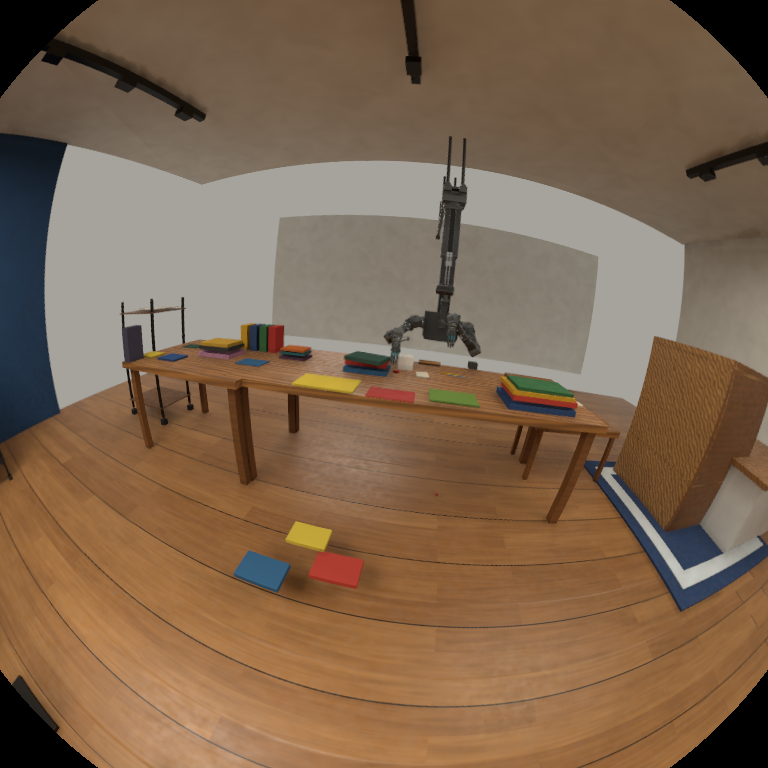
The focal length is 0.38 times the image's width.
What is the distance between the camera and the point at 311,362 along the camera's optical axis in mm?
2099

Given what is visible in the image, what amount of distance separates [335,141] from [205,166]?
89.53 inches

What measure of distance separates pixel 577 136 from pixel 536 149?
2.093 ft

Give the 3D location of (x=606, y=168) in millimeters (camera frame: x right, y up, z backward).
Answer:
(2730, 2644, -2065)

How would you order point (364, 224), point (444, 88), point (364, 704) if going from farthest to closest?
point (364, 224) > point (444, 88) > point (364, 704)

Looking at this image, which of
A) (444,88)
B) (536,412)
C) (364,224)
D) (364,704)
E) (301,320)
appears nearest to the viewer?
(364,704)

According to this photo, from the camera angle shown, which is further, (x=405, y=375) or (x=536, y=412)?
(x=405, y=375)

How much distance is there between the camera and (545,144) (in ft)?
6.97

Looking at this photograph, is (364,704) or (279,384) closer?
(364,704)

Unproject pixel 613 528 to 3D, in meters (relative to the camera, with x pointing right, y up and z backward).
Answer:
(1.753, -1.103, -1.514)

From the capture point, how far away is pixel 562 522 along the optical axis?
1661 mm

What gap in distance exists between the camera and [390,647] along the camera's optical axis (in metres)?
0.88

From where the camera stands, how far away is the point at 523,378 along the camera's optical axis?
66.68 inches

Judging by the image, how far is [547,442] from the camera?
2.91m

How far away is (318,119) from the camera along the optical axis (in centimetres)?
227.7

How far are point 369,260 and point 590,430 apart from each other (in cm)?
687.5

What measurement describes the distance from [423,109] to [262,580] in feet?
13.00

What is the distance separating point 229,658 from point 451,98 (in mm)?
4228

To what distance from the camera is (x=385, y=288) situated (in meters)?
7.25

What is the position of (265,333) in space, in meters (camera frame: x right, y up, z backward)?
(-0.987, 0.421, -2.243)

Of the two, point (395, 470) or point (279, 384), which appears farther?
point (395, 470)

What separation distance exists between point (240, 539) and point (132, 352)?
5.522ft

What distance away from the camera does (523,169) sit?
114.57 inches
